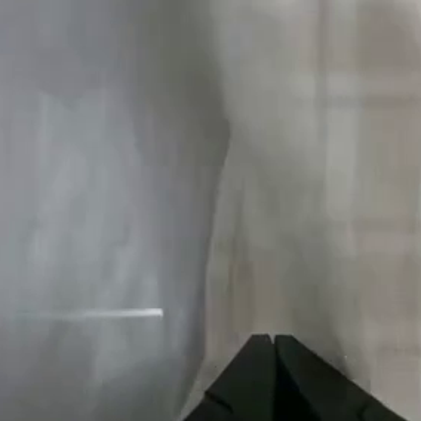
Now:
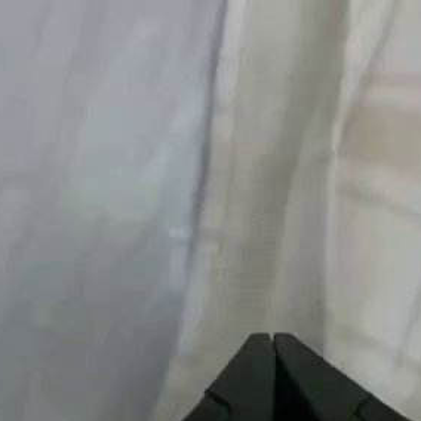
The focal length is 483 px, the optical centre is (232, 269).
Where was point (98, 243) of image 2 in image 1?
[3, 361]
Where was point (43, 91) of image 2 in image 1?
out of view
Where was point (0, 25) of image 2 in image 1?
out of view
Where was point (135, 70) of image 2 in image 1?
out of view
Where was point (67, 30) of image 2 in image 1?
out of view
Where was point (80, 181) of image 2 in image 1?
out of view
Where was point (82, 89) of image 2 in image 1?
out of view
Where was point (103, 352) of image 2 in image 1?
out of view
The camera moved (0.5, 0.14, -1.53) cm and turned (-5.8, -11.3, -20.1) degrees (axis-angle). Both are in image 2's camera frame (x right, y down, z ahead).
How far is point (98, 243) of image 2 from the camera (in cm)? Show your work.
Match in image 1: (3, 361)
Lens distortion: small
Without the rotation = (3, 361) rotated by (5.8, 11.3, 20.1) degrees = (103, 246)
Shift in x = 103 - 98 = 5 px, too small to triangulate
Depth by eye ~ 13.0 cm
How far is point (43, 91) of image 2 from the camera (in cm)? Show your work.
Match in image 1: out of view, so can't triangulate
Depth by eye ~ 12.7 cm
